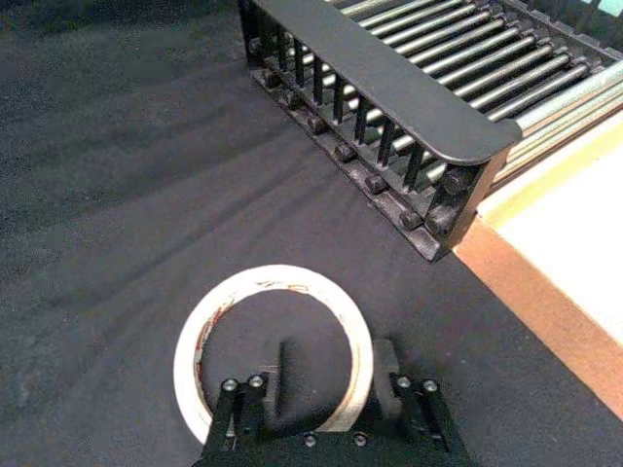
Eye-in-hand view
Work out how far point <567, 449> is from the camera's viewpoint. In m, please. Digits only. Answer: 0.162
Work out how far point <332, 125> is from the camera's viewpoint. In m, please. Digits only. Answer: 0.248
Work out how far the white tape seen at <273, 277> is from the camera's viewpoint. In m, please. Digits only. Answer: 0.204
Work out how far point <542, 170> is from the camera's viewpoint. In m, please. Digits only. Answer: 0.195
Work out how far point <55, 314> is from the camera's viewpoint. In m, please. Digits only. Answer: 0.202
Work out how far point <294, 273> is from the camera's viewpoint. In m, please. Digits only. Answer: 0.203
